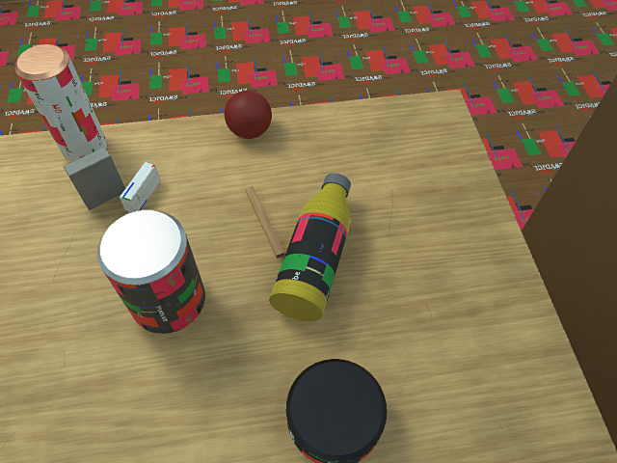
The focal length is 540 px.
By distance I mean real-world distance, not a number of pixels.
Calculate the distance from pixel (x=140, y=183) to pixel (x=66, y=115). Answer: 4 inches
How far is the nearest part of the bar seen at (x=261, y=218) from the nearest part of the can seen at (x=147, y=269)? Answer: 3 inches
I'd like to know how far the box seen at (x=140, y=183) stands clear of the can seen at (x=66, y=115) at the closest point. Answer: 3 inches
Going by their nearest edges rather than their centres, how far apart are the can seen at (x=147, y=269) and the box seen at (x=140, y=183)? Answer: 3 inches
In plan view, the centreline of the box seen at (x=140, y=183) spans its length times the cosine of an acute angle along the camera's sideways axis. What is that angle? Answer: 69°
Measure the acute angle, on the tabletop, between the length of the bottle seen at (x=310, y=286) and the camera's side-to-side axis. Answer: 74°
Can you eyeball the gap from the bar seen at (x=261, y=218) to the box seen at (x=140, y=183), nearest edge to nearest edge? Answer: 4 inches
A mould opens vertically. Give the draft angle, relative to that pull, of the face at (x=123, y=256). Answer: 90°
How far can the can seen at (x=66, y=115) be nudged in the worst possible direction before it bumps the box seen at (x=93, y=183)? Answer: 2 inches
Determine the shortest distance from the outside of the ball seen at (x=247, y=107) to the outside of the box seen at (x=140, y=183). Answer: 4 inches
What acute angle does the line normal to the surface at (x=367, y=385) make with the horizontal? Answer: 89°
